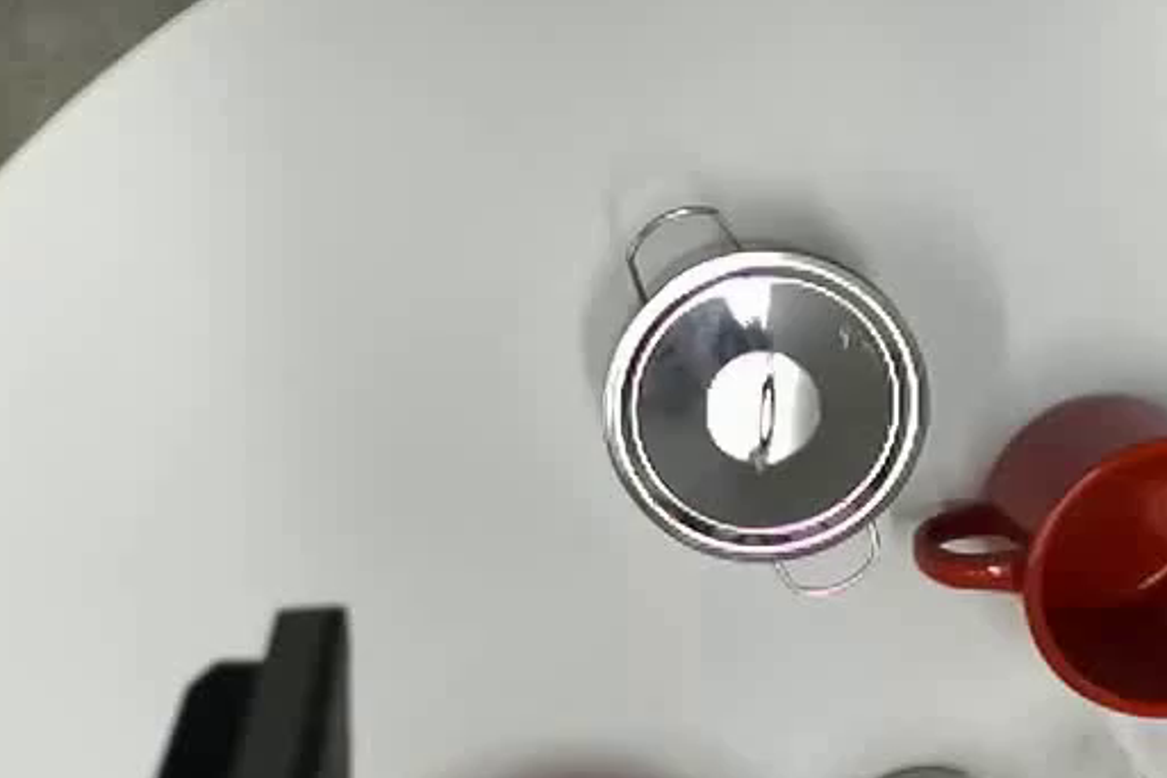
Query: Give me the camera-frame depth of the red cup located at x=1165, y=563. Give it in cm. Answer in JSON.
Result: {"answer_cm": 59.1}
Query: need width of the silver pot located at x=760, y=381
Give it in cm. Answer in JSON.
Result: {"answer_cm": 10.2}
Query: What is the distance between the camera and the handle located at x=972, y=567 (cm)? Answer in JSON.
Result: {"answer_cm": 54.1}
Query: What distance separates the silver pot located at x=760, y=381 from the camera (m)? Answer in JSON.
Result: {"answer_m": 0.523}
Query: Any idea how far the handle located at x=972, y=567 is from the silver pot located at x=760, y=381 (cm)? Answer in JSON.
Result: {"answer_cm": 9.5}
